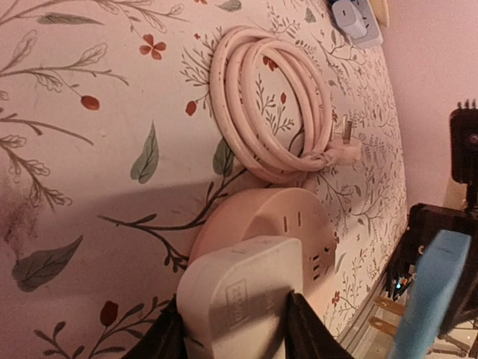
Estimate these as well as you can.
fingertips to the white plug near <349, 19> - Right 5 inches, up 6 inches, forward 10 inches.
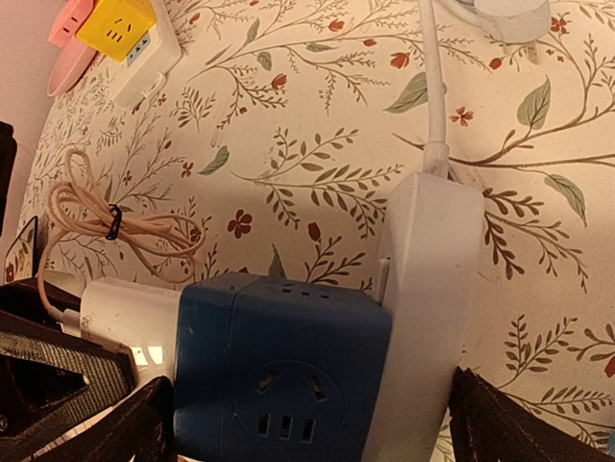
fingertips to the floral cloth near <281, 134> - Left 1 inch, up 2 inches, forward 5 inches.
